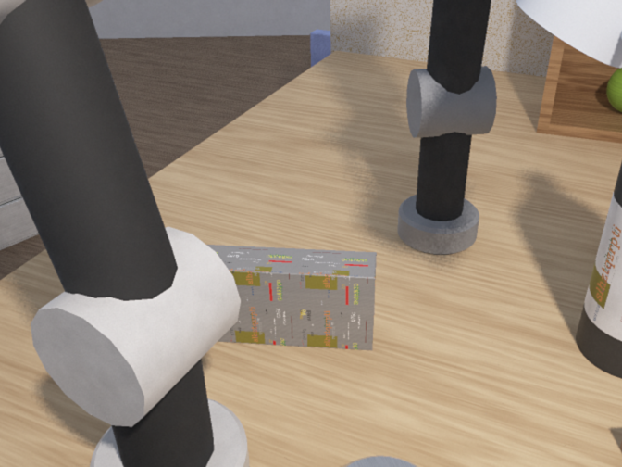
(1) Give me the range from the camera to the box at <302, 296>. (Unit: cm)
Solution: around 57 cm
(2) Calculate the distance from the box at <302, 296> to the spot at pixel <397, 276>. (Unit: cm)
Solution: around 16 cm
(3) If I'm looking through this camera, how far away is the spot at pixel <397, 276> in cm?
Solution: around 69 cm
